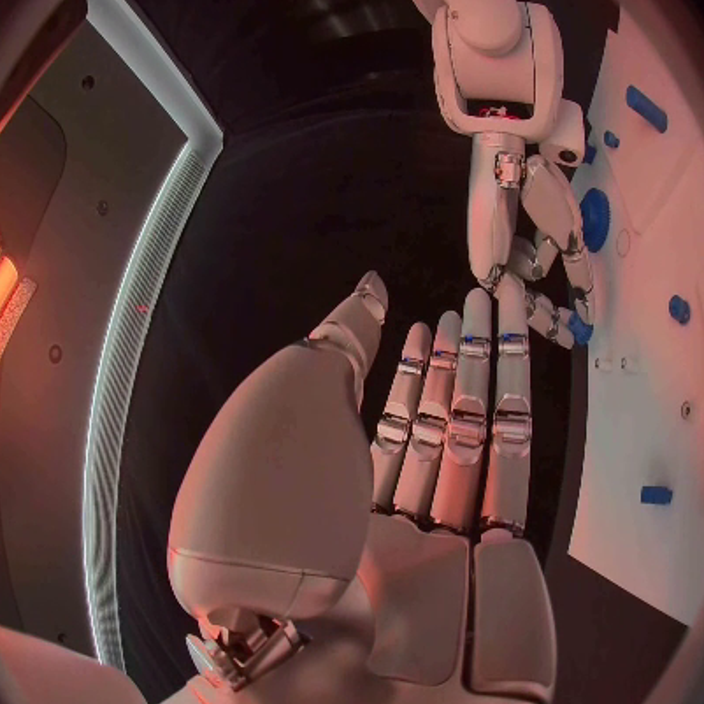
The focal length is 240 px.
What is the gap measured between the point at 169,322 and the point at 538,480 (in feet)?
4.167

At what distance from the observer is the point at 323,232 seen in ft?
2.102

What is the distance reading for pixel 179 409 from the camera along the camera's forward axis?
26.87 inches

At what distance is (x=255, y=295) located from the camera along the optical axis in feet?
2.212

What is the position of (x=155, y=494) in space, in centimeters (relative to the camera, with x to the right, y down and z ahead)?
(-73.3, 41.4, 63.6)

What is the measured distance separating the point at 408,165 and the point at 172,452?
1.048 metres

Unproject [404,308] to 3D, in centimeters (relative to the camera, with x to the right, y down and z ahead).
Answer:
(11.3, -7.6, 50.6)

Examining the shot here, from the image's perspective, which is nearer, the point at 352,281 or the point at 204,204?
the point at 352,281

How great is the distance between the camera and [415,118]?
0.659 meters

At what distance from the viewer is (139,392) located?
0.826 metres

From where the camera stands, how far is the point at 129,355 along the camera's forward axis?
830 mm

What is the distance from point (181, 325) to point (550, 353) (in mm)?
1150

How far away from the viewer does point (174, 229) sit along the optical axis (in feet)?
3.314

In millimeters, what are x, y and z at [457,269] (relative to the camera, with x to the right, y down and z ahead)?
(230, -147, 487)

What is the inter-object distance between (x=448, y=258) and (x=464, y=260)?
3.6 centimetres

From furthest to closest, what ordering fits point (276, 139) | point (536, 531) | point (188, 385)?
1. point (276, 139)
2. point (188, 385)
3. point (536, 531)

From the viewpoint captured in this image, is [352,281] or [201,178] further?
[201,178]

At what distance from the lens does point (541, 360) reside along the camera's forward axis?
1.280 feet

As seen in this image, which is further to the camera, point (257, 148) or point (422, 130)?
point (257, 148)

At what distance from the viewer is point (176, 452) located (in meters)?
0.644

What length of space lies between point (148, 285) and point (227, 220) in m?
0.523

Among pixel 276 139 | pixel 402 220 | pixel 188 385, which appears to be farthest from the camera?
pixel 276 139

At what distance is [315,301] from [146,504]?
0.916m
